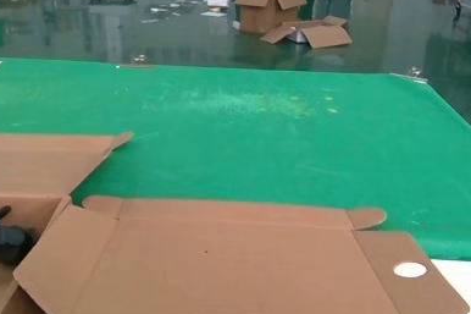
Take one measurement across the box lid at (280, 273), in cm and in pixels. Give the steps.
Physical size ≈ 31.2 cm
Edge pixels: (22, 262), (445, 281)
Size in the image = sqrt((445 - 22)^2 + (281 - 262)^2) = 423 px
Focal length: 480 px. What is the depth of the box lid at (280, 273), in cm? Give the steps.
Distance = focal length * physical size / size in the image = 480 * 31.2 / 423 = 35.4 cm
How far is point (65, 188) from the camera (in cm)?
47.0
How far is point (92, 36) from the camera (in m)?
4.056
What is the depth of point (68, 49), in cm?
369.3
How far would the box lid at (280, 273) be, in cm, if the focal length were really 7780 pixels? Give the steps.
Distance = focal length * physical size / size in the image = 7780 * 31.2 / 423 = 573.8 cm
